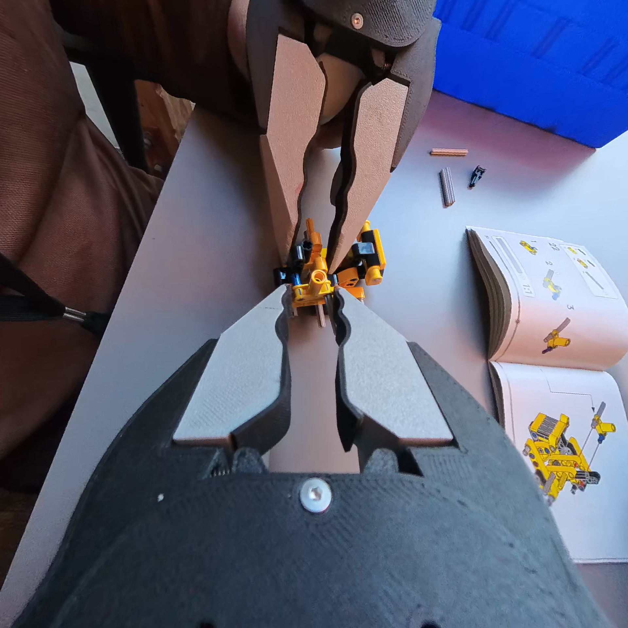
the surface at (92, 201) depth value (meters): 0.213
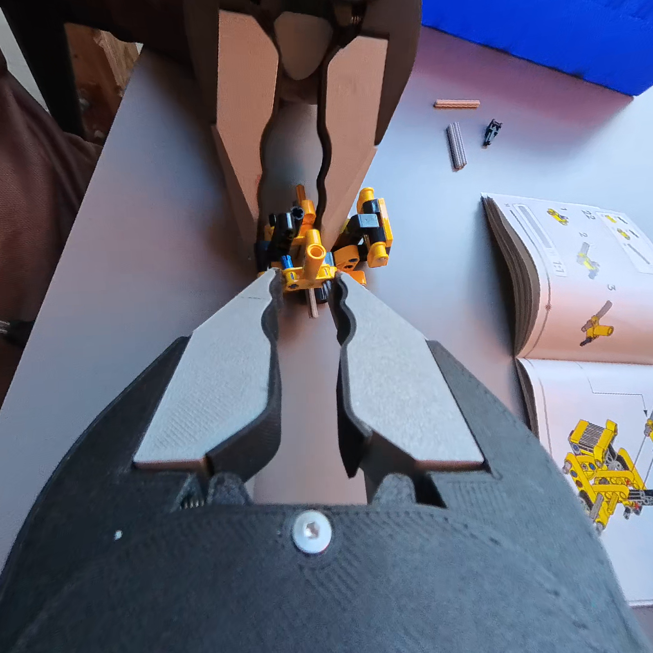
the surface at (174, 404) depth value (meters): 0.074
